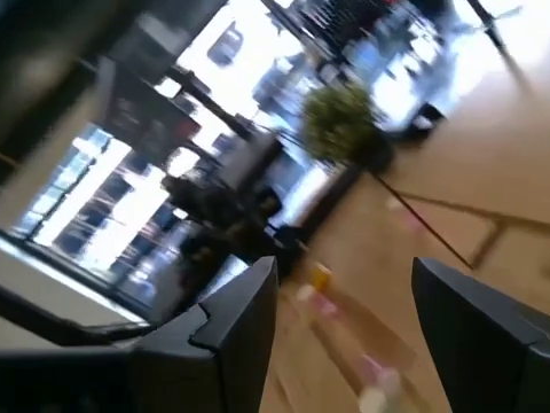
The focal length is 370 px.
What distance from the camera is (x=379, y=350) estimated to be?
0.453 m

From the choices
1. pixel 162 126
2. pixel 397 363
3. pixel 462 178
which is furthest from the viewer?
pixel 162 126

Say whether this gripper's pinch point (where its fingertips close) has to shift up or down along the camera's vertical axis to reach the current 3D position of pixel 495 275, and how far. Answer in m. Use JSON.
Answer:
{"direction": "down", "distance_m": 0.058}

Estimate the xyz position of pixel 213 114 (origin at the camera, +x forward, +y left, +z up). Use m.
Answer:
(1.597, 0.251, 0.387)

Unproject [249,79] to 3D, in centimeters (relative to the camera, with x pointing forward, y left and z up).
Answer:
(357.5, 23.4, 120.2)

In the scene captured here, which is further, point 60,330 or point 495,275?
point 60,330

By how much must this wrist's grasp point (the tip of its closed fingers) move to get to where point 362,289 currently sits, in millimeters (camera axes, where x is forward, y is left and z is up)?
(455, -113, -109)

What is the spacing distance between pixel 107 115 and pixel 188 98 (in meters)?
0.303

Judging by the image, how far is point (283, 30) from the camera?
3326mm

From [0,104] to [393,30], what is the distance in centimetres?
355.4

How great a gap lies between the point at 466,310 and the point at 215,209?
0.614 m

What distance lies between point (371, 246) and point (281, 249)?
26.3 cm

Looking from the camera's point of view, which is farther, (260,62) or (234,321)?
(260,62)

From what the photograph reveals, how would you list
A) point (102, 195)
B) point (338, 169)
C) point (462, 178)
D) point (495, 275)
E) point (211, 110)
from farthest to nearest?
1. point (102, 195)
2. point (211, 110)
3. point (338, 169)
4. point (495, 275)
5. point (462, 178)

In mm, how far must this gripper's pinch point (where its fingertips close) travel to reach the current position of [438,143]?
297

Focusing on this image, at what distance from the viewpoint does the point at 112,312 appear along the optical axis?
12.108 feet

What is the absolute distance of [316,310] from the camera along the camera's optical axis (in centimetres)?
63.0

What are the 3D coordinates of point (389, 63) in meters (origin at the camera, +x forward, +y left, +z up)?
(3.627, -1.148, 1.435)

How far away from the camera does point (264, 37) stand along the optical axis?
346.3cm

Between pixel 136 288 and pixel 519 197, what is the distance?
159.07 inches

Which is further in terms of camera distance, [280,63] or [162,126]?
[280,63]

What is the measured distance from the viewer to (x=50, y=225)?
12.106ft

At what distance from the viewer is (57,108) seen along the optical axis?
3.493 metres

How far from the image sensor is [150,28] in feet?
11.185

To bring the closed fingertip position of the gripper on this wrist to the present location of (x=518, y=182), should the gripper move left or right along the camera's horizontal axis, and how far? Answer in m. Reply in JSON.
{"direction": "right", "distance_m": 0.145}

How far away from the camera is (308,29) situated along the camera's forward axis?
9.617ft

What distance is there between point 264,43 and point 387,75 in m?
1.265
